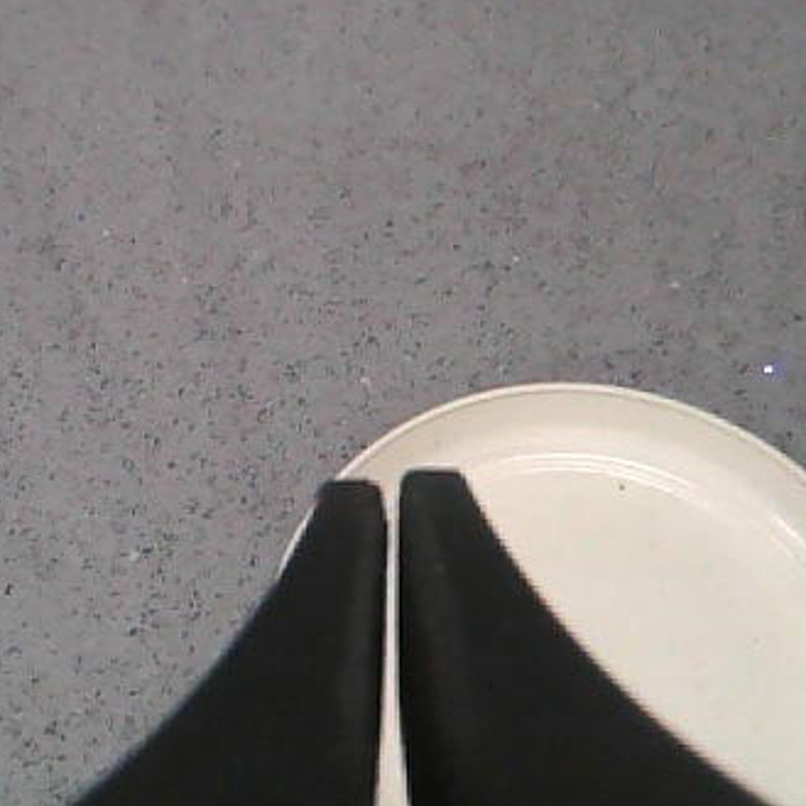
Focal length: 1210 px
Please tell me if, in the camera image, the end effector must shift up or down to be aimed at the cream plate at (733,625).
down
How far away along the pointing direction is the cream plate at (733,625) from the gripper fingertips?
210 mm
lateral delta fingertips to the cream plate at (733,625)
right by 112 mm
